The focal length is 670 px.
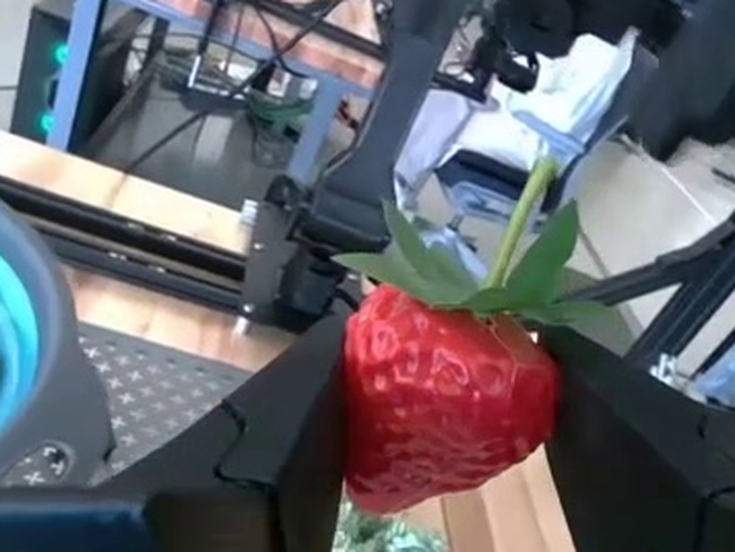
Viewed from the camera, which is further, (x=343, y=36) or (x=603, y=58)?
(x=603, y=58)

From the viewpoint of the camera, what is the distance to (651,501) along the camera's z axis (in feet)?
0.227

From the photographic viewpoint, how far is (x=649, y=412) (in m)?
0.074

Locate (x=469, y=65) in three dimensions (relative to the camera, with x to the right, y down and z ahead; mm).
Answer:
(272, -560, 1748)

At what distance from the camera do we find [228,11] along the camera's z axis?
1.439m

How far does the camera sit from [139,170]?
215.4 cm

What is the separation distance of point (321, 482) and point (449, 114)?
7.136 feet

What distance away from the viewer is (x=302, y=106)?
2686mm

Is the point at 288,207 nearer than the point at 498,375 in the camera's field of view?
No

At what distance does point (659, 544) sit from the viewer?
2.67 inches

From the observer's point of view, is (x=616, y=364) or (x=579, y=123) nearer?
(x=616, y=364)

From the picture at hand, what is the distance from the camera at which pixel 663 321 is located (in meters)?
0.676

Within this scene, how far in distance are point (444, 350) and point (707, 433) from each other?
0.105 ft

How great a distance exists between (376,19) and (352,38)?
264 millimetres

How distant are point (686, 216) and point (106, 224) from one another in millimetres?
4616

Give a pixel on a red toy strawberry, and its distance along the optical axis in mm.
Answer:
[444, 391], 86 mm

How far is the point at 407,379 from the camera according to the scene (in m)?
0.088

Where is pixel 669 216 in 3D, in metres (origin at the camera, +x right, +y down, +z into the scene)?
(2.028, -0.404, 4.414)
